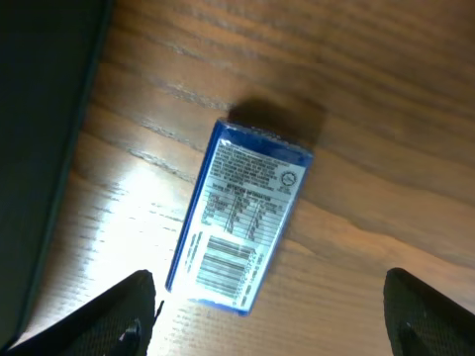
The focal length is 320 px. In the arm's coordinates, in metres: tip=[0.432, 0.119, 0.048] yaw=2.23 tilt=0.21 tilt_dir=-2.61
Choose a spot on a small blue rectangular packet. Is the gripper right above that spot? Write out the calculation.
Small blue rectangular packet: pixel (239, 222)
Where the gripper would land: (262, 245)
Error right in the image ≈ -0.009 m
Error up in the image ≈ 0.010 m
Image right, in the arm's axes = (cos(yaw), sin(yaw)) = (cos(2.23), sin(2.23)) = (-0.612, 0.790)
Image up, in the arm's axes = (-sin(yaw), cos(yaw)) = (-0.790, -0.612)
Move = error right × image right + error up × image up = -0.009 × (-0.612, 0.790) + 0.010 × (-0.790, -0.612) = (-0.002, -0.013) m
Target = tip + move = (0.432, 0.119) + (-0.002, -0.013) = (0.430, 0.106) m
Length of the move = √((-0.002)² + (-0.013)²) = 0.013 m
Lined up (within 0.02 m)? 0.013 < 0.02, so yes
